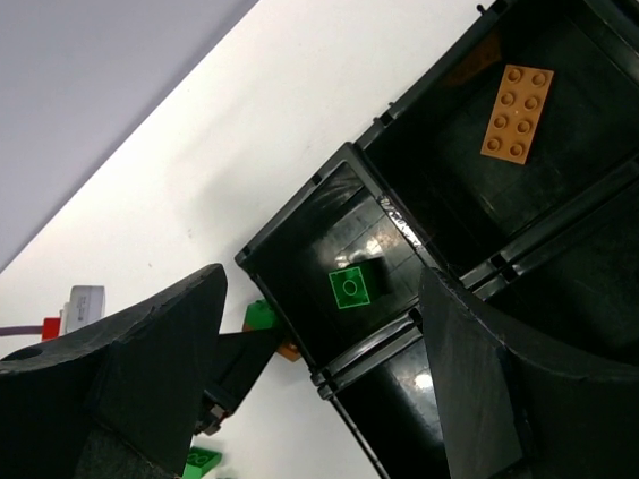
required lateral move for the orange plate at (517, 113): right
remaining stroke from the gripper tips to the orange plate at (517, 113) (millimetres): 173
